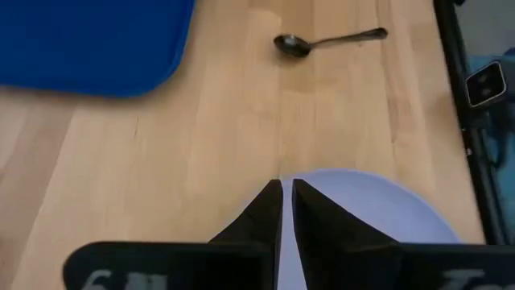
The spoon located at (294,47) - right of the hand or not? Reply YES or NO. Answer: YES.
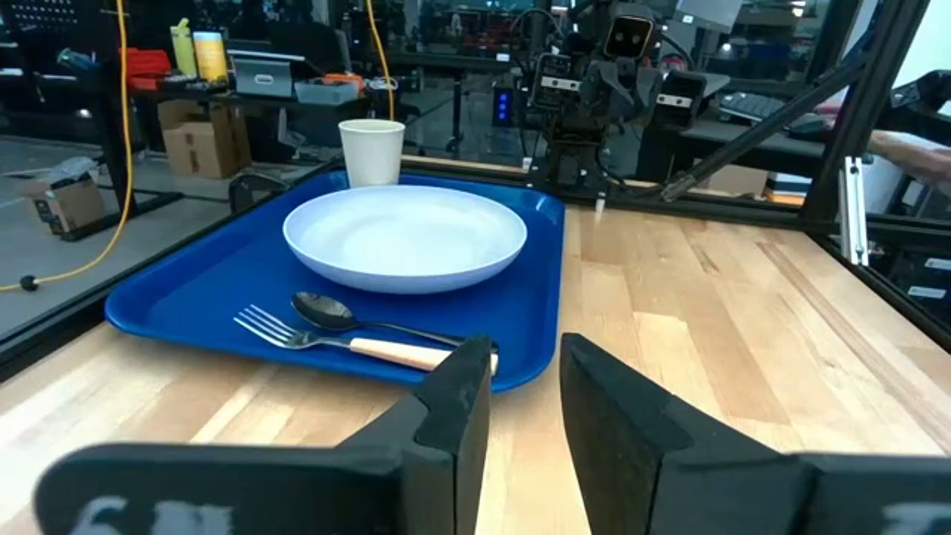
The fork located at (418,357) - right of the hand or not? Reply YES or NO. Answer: NO.
